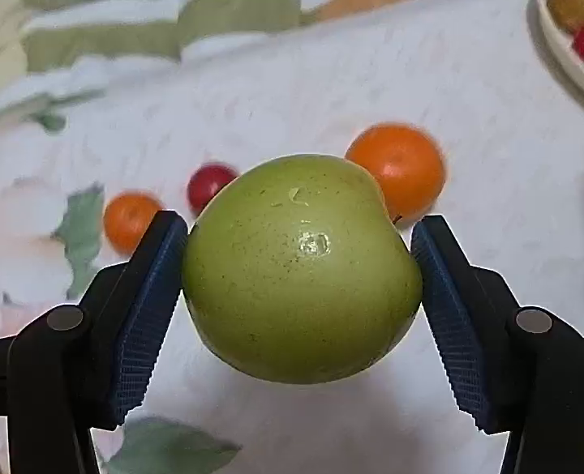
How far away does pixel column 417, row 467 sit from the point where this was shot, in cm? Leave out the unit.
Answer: 24.2
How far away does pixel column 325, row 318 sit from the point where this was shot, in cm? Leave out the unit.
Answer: 10.2
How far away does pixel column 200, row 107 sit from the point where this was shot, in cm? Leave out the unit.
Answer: 31.3
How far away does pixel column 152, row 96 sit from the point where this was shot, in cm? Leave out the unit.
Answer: 31.3
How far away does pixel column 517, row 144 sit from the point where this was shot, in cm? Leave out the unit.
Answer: 32.3
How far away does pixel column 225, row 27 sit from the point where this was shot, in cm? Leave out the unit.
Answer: 49.5
